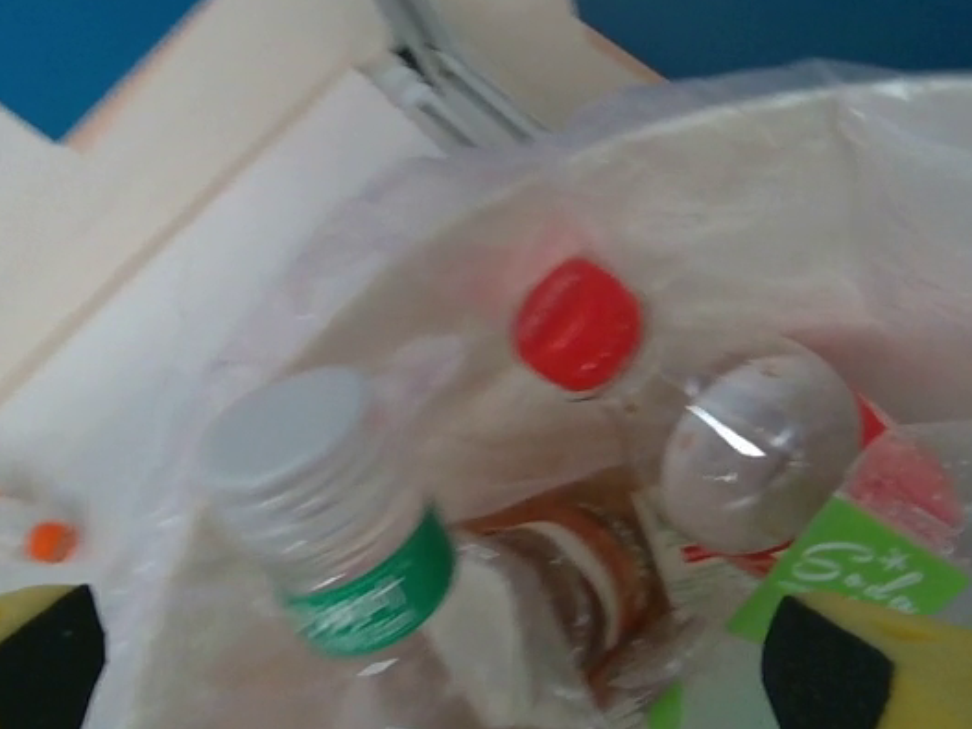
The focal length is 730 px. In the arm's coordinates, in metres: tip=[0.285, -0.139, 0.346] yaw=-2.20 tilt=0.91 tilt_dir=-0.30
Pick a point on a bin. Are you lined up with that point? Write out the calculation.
Bin: pixel (795, 163)
Spot straight below the gripper: (623, 640)
Gap right in the image: about 0.060 m
Gap up in the image: about 0.091 m
Image right, in the arm's axes = (cos(yaw), sin(yaw)) = (cos(-2.20), sin(-2.20)) = (-0.589, -0.808)
Image up, in the arm's axes = (-sin(yaw), cos(yaw)) = (0.808, -0.589)
Move = gap right * image right + gap up * image up = 0.060 * (-0.589, -0.808) + 0.091 * (0.808, -0.589) = (0.038, -0.102) m
Goal = tip + move = (0.285, -0.139) + (0.038, -0.102) = (0.323, -0.241) m
Length of the move = sqrt(0.038^2 + (-0.102)^2) = 0.109 m
Lined up (within 0.02 m)? 0.109 >= 0.02, so no
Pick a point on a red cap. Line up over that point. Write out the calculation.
Red cap: pixel (578, 325)
Spot straight below the gripper: (623, 640)
Gap right in the image: about 0.010 m, ignoring height (the point only appears left of the landing spot because of the viewpoint)
Gap up in the image: about 0.068 m
Image right, in the arm's axes = (cos(yaw), sin(yaw)) = (cos(-2.20), sin(-2.20)) = (-0.589, -0.808)
Image up, in the arm's axes = (-sin(yaw), cos(yaw)) = (0.808, -0.589)
Move = gap right * image right + gap up * image up = 0.010 * (-0.589, -0.808) + 0.068 * (0.808, -0.589) = (0.049, -0.048) m
Goal = tip + move = (0.285, -0.139) + (0.049, -0.048) = (0.334, -0.187) m
Length of the move = sqrt(0.049^2 + (-0.048)^2) = 0.069 m
Lined up before moving (within 0.02 m)? 0.069 >= 0.02, so no
